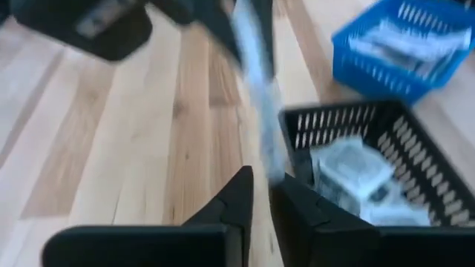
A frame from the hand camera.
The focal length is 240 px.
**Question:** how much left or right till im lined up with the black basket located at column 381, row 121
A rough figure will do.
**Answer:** right 12 centimetres

